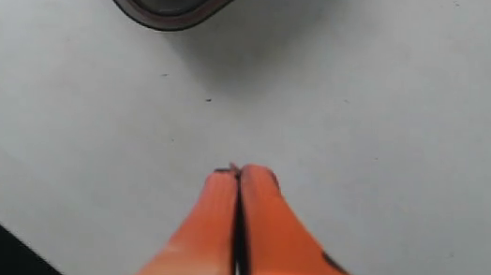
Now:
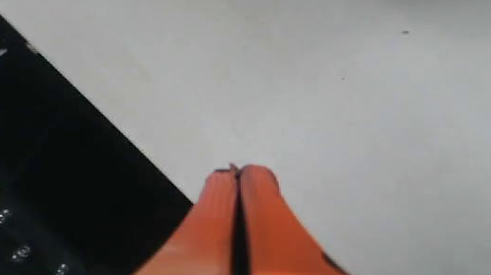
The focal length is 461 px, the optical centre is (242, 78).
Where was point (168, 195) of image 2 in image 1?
[34, 267]
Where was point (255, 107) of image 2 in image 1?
[104, 171]
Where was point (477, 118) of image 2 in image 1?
[262, 151]
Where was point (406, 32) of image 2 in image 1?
[209, 100]
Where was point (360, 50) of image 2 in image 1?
[177, 115]
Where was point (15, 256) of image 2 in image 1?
out of view
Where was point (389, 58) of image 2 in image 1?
[197, 118]
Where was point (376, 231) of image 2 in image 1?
hidden
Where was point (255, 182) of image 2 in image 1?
on the gripper
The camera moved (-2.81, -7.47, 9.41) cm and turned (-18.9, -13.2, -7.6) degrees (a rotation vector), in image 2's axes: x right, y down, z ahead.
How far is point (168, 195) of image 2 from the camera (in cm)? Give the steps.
Same point in image 1: (34, 267)
Lens distortion: small
With the camera's turn undone = (34, 267) rotated by (18.9, 13.2, 7.6) degrees = (151, 80)
Parallax in y = 80 - 195 = -115 px
Pixels from centre = 80 - 78 = 2 px
Depth = (focal length * move down - pixels from centre * move ahead) / parallax = (461 * (-7.47) - 2 * 9.41) / (-115) = (-3443.67 - 18.82) / (-115) = -3462.49 / (-115) = 30.1 cm
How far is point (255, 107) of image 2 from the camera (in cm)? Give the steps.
Same point in image 1: (104, 171)
Lens distortion: small
With the camera's turn undone = (104, 171) rotated by (18.9, 13.2, 7.6) degrees = (215, 5)
Parallax in y = 5 - 107 = -102 px
Pixels from centre = 5 - 78 = -73 px
Depth = (focal length * move down - pixels from centre * move ahead) / parallax = (461 * (-7.47) - (-73) * 9.41) / (-102) = (-3443.67 - (-686.93)) / (-102) = -2756.74 / (-102) = 27.0 cm
